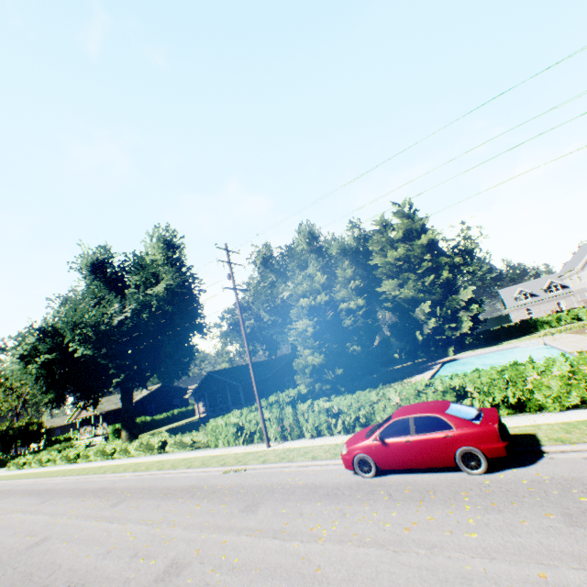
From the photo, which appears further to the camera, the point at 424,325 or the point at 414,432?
the point at 424,325

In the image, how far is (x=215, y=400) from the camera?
45.2m

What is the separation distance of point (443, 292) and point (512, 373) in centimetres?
3641

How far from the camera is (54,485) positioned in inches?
824

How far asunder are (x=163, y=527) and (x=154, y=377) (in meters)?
62.5

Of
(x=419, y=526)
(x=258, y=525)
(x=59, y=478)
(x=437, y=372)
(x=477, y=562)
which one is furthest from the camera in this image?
(x=437, y=372)

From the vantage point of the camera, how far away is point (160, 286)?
101 ft

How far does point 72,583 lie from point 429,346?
4146cm

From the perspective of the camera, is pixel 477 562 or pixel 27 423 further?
pixel 27 423

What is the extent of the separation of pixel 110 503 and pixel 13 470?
4056 centimetres

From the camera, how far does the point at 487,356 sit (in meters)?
34.7

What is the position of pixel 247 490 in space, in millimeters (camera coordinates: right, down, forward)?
(-1673, 7106, 10602)

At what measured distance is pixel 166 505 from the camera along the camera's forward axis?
11117mm

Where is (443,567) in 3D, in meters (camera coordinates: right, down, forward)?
(2.51, 4.58, 4.91)

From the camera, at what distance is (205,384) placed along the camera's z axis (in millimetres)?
37844

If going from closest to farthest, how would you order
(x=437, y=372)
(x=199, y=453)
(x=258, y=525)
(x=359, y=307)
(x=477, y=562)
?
(x=477, y=562) → (x=258, y=525) → (x=199, y=453) → (x=437, y=372) → (x=359, y=307)

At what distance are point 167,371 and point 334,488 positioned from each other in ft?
89.5

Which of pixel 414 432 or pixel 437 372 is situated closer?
pixel 414 432

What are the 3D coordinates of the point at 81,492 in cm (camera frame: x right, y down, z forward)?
(-1206, 1133, 1667)

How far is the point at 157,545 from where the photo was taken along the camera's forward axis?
8.20 metres

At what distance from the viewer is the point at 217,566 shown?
654cm

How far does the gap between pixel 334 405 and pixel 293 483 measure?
197 inches

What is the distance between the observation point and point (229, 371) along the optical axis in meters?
36.6
